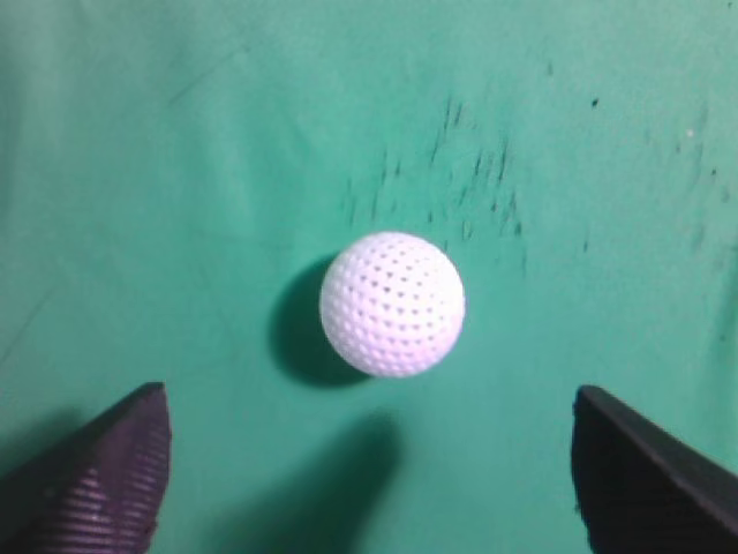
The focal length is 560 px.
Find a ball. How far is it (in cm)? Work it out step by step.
Pixel: (393, 302)
Edge pixels: (319, 304), (464, 304)
Apparent size = 464 - 319 = 145 px
True size ≈ 3.9 cm
Distance = focal length · true size / apparent size = 560 · 3.9 / 145 = 15.1 cm
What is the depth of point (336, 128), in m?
0.176
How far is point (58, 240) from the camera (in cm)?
17.8
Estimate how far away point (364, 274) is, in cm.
14.6
